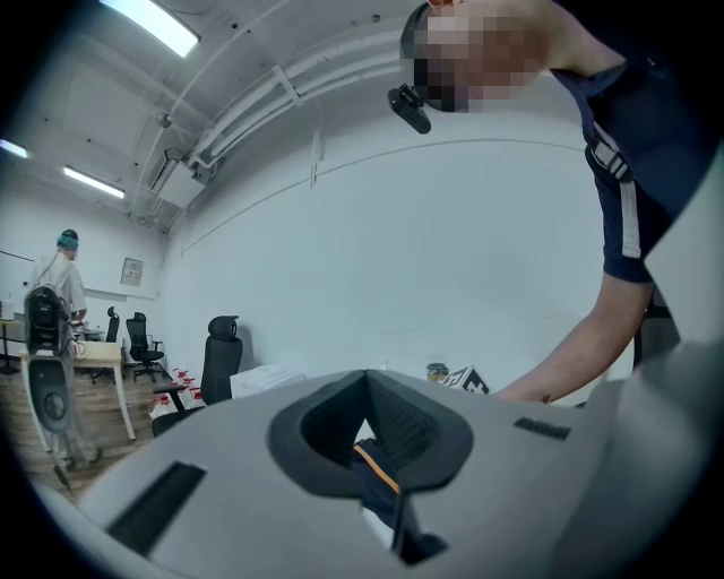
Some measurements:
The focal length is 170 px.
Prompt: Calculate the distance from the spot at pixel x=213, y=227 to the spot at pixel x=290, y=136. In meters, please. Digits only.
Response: 1.372

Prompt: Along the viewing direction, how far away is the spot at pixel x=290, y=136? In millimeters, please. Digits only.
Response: 1403

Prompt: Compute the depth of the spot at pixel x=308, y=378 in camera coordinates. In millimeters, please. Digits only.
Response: 871

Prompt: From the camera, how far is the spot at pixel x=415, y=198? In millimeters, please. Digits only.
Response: 823

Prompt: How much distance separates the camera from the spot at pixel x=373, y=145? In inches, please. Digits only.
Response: 38.3

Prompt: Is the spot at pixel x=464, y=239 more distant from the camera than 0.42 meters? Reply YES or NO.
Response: YES

